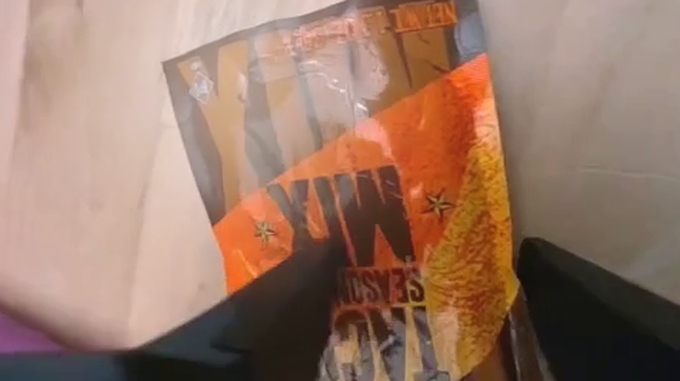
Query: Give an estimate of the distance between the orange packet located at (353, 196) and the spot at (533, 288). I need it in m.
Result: 0.043
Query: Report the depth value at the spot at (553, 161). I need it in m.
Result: 0.090
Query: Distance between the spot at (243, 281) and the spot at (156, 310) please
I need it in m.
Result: 0.035
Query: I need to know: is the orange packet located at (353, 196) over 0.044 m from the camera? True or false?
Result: True
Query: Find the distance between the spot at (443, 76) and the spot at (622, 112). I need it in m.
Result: 0.036
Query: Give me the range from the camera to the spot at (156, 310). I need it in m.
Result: 0.127
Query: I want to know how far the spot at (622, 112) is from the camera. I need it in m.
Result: 0.085
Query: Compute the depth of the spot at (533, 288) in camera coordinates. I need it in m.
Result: 0.095
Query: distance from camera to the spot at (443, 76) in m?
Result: 0.086
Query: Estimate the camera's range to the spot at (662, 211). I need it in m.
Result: 0.085
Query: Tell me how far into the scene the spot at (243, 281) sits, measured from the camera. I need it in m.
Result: 0.107
